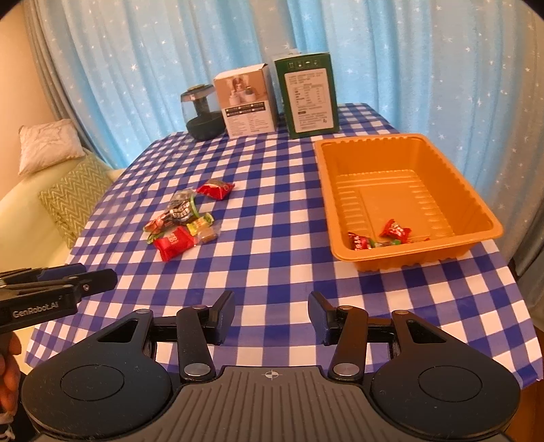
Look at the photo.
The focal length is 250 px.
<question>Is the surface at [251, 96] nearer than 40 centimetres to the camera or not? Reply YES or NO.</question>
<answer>NO</answer>
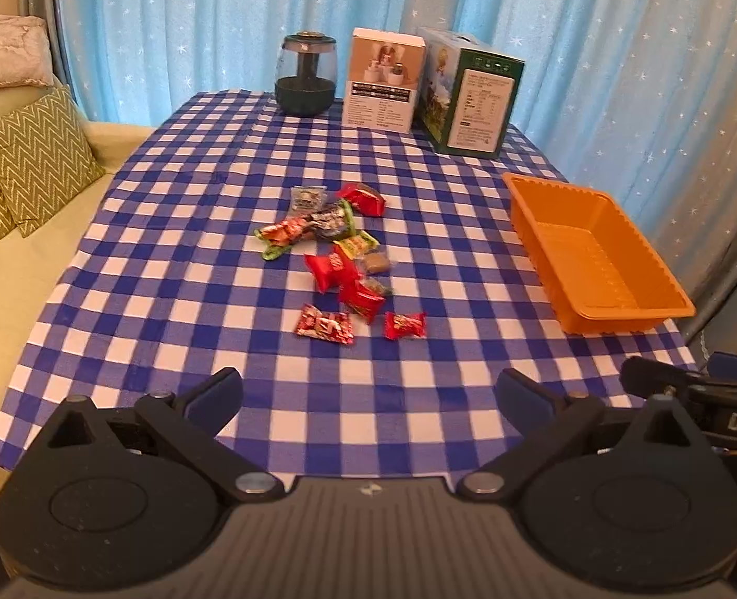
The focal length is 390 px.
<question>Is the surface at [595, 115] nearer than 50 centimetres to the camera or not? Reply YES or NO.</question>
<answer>NO</answer>
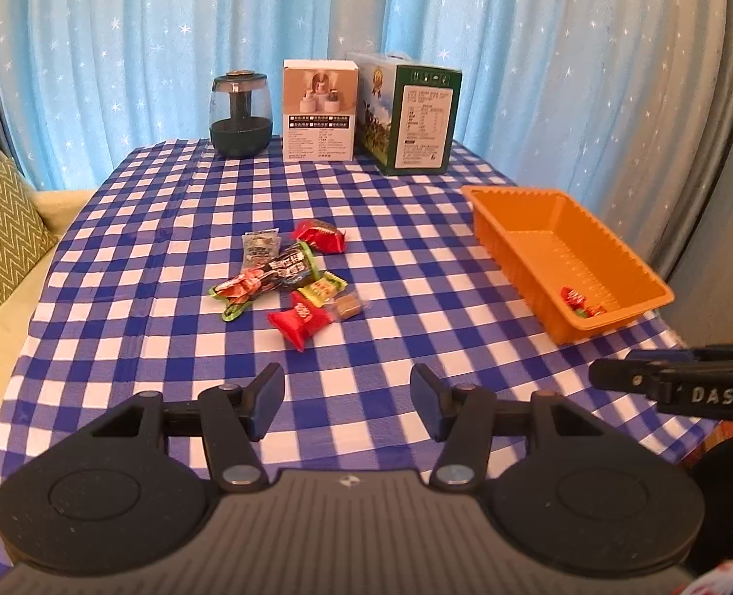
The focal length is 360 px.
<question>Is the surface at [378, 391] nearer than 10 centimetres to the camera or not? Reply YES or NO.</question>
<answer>NO</answer>
